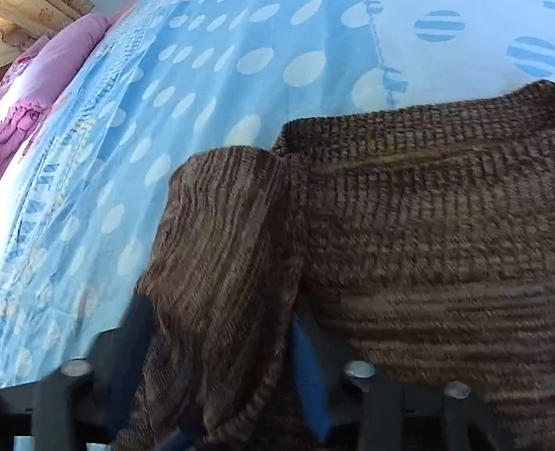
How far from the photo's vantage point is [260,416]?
103mm

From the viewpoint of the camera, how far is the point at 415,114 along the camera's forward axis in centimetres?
13.6

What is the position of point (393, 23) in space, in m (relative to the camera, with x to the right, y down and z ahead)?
(0.073, -0.115, 0.168)

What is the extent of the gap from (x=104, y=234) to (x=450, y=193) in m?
0.25

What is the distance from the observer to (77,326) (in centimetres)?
21.5

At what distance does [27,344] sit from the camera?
24.1 centimetres

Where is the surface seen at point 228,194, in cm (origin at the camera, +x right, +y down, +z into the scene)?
(-1.8, -1.1, 12.5)

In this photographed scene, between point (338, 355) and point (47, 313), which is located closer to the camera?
point (338, 355)

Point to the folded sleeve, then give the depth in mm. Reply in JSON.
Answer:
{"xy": [229, 243], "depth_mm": 117}

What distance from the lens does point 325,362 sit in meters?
0.08

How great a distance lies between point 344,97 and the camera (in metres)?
0.16

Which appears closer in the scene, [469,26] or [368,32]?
[469,26]

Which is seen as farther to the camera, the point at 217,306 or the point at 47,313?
the point at 47,313

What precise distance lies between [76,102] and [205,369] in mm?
630

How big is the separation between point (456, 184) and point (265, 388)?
95 mm

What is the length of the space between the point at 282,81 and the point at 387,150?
97 millimetres

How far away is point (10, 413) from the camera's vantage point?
2.11 inches

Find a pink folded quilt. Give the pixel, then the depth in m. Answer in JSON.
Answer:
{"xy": [33, 92], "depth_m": 0.732}

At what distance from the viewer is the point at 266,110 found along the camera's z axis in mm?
195
